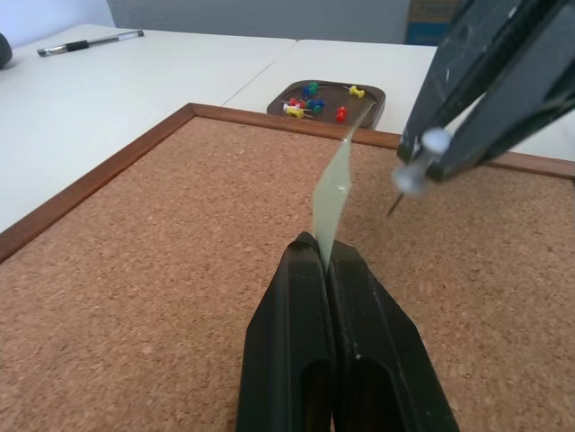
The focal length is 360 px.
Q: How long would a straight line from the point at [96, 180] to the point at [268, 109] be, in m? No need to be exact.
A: About 0.15 m.
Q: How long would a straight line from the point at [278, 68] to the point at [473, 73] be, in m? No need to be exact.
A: About 0.39 m.
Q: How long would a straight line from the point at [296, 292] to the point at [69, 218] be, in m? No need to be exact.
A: About 0.18 m.
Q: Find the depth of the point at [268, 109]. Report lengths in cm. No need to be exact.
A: Close to 30 cm.
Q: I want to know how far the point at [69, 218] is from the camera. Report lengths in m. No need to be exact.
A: About 0.19 m.
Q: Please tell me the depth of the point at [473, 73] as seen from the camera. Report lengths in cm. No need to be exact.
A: Its depth is about 7 cm.
